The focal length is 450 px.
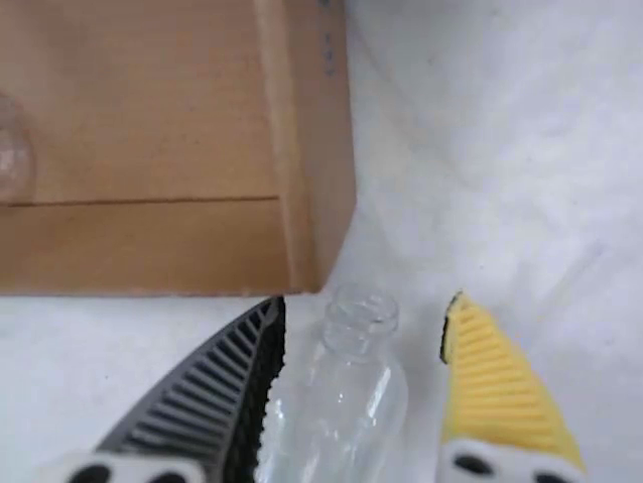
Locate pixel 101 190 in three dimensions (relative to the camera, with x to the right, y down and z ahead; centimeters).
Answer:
(-7.5, -1.8, 15.6)

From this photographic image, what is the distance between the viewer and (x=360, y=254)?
0.483 ft

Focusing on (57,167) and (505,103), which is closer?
(505,103)

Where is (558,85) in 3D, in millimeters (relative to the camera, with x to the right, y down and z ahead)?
(60, -40, 116)

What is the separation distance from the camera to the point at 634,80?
111 millimetres

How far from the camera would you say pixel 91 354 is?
0.619 ft

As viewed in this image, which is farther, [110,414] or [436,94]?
[110,414]

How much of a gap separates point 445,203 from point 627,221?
0.159ft

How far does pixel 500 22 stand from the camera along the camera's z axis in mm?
116

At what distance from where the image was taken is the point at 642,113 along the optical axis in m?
0.11

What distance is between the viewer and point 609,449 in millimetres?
153

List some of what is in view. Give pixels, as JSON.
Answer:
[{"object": "cardboard box", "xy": [301, 150]}, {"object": "clear bottle", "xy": [337, 398]}]

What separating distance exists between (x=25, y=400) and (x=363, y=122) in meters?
0.20

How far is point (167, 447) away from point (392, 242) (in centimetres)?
8.7

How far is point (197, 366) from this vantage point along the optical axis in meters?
0.10

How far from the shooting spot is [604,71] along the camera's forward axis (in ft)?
0.37

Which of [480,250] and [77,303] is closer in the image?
[480,250]

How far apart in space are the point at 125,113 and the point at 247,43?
47 millimetres
